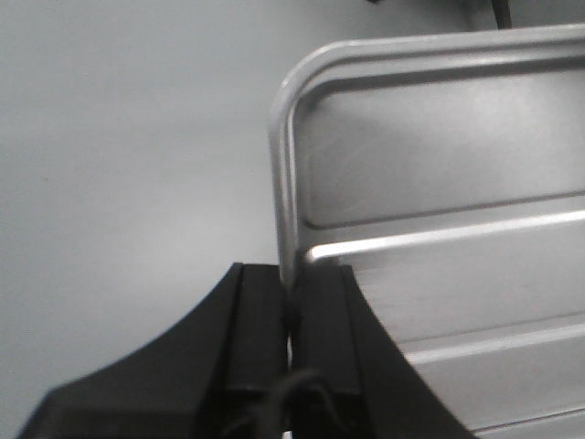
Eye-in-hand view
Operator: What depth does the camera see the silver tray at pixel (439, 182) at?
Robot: About 13.7 centimeters
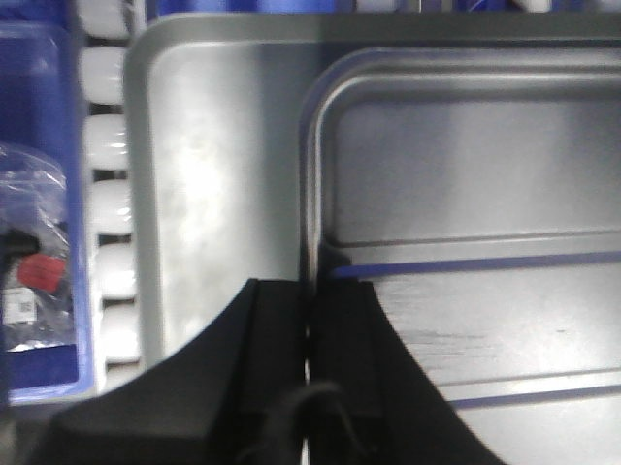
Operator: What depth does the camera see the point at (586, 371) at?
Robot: About 15.2 centimeters
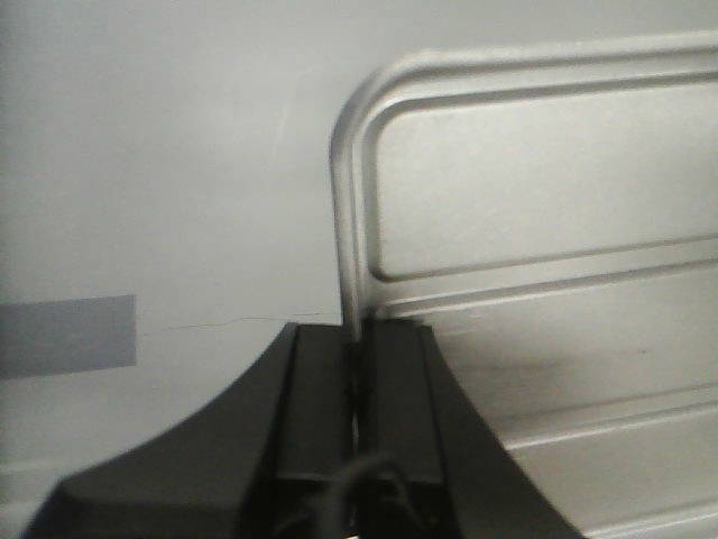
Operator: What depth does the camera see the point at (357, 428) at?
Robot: About 9.6 centimeters
